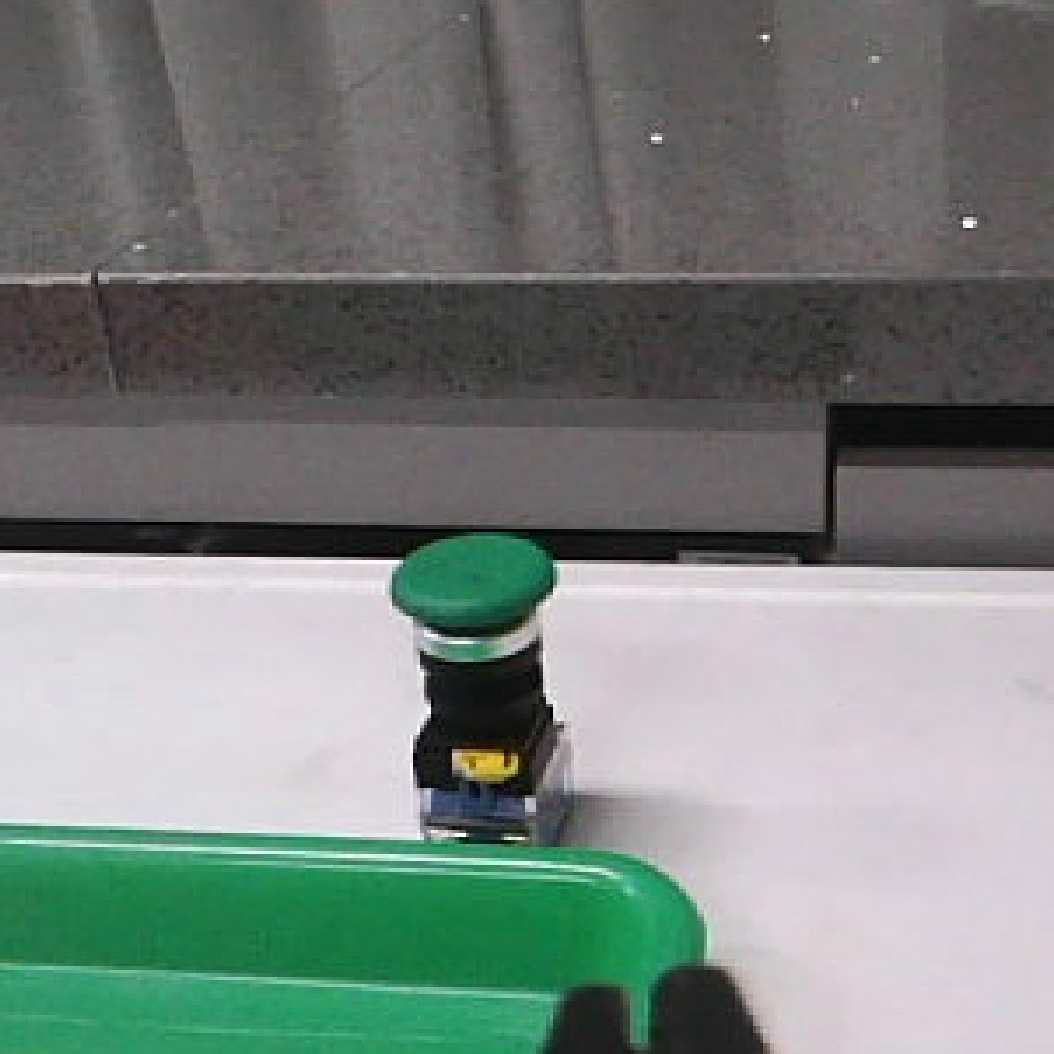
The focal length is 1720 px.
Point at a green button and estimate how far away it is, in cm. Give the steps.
Pixel: (474, 583)
Edges: (393, 583), (555, 583)
Size in pixels = 555 - 393 = 162 px
Actual size ≈ 3.6 cm
Distance = focal length × actual size / size in pixels = 1720 × 3.6 / 162 = 38.2 cm
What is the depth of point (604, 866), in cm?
37.5
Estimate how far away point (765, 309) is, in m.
0.50
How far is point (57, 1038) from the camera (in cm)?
37.6
